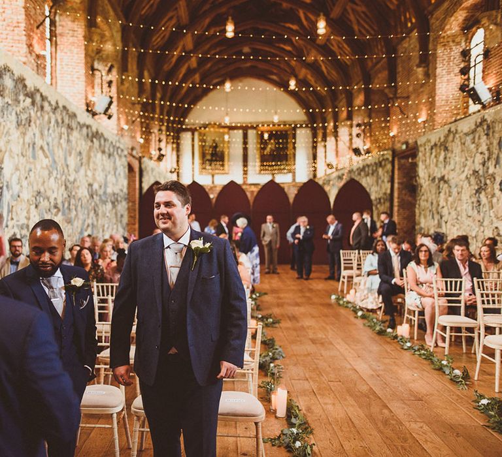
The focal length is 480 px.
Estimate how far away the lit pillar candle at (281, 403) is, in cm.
359.8
